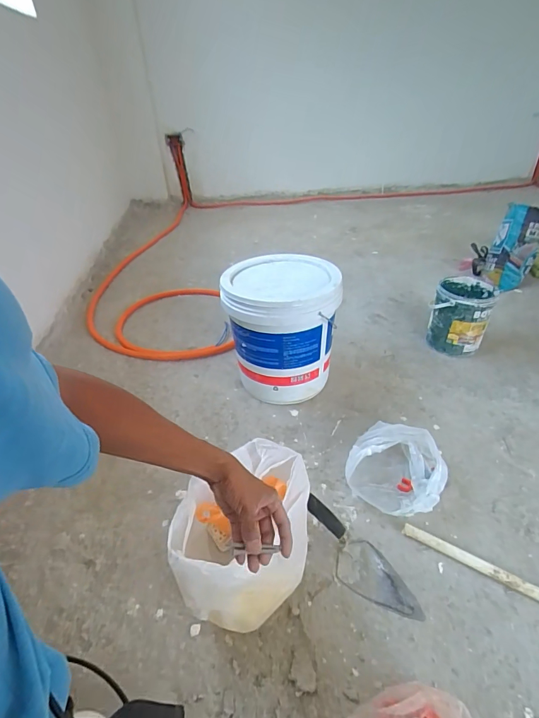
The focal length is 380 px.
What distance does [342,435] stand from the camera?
95.2cm

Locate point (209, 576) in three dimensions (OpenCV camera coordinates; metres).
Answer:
(-0.083, 0.305, 0.529)

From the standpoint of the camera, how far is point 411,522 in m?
0.76

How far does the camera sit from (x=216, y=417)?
3.358 feet

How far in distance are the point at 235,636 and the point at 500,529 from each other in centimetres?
53.7

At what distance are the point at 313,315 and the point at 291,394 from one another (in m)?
0.26

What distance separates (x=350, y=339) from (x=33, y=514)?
102.0cm

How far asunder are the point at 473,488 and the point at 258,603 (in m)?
0.53

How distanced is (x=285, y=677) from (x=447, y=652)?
0.825 feet

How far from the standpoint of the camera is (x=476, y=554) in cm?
70.9

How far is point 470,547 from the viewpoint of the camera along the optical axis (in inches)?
28.28

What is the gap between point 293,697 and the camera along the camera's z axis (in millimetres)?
546

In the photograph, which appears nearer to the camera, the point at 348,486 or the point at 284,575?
the point at 284,575

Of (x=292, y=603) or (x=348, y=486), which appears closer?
(x=292, y=603)

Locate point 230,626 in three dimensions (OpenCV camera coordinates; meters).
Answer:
(-0.059, 0.407, 0.575)

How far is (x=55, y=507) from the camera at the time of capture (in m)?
0.82

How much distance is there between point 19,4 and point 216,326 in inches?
58.52

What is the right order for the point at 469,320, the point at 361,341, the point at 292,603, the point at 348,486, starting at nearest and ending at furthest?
the point at 292,603 < the point at 348,486 < the point at 469,320 < the point at 361,341

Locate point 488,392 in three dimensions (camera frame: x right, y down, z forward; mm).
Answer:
(619, 94, 1069)

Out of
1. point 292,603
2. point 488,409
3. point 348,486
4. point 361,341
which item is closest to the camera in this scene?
point 292,603

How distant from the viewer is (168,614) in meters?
0.64

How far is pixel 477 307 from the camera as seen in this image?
111.9 cm

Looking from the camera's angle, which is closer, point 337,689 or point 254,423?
point 337,689
